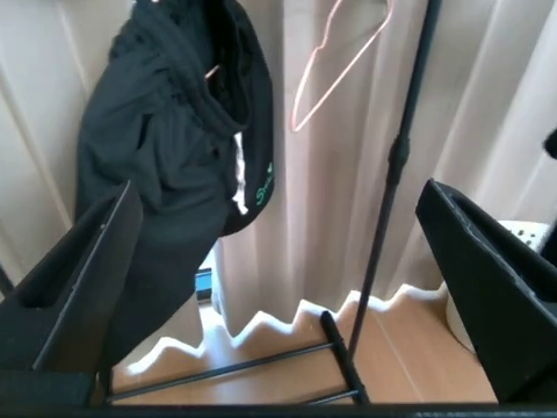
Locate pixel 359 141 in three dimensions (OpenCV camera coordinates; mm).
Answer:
(184, -158, 896)

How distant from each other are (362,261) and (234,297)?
0.443 m

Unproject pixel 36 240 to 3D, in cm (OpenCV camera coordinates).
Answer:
(-57.0, 7.5, 86.2)

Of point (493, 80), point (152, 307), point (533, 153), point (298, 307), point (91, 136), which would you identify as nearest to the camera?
point (91, 136)

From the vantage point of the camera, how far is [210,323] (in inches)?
53.40

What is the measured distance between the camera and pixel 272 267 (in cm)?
115.1

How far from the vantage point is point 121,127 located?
38.0cm

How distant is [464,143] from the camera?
3.423 ft

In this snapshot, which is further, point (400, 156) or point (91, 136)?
point (400, 156)

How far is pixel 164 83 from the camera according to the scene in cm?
40.9

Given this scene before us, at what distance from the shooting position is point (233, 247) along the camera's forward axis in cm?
101.7

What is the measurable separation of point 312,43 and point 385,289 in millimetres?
916

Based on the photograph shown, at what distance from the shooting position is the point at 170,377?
1203mm

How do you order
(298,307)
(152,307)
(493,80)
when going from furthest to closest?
1. (298,307)
2. (493,80)
3. (152,307)

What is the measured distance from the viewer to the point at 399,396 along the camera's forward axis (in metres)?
1.184

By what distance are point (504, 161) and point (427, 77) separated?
0.384 meters

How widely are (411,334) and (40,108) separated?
4.194ft

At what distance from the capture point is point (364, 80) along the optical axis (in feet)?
2.643

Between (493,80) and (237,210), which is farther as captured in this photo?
(493,80)

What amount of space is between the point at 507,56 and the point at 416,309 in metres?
0.891

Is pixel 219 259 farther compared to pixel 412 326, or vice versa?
pixel 412 326

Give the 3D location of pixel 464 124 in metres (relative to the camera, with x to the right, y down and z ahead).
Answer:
(0.460, -0.209, 0.975)

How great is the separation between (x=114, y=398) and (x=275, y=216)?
0.768 meters
